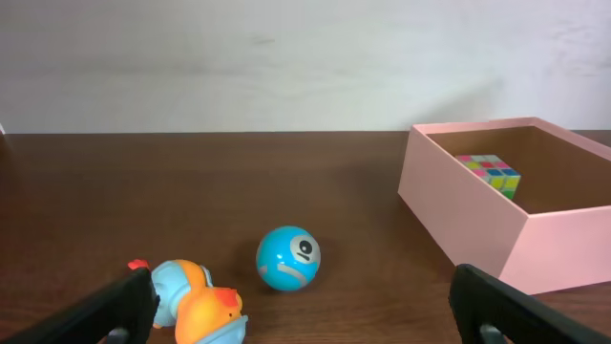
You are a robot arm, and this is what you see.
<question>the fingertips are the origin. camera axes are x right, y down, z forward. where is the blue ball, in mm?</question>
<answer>-13, 31, 167</answer>
